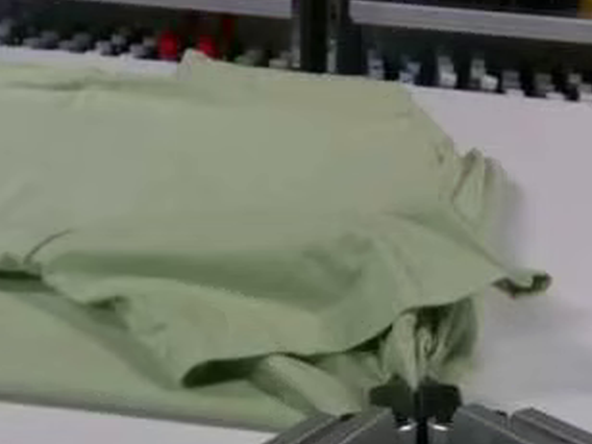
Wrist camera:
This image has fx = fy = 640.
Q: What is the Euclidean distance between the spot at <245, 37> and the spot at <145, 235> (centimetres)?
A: The distance is about 122.1 cm.
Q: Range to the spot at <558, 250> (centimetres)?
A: The depth is 31.7 cm.
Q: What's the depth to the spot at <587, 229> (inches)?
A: Close to 13.2 in.
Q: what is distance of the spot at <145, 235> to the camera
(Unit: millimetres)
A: Estimated at 315 mm.
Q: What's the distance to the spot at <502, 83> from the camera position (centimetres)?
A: It's roughly 127.0 cm from the lens.
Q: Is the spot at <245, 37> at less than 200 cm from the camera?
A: Yes.
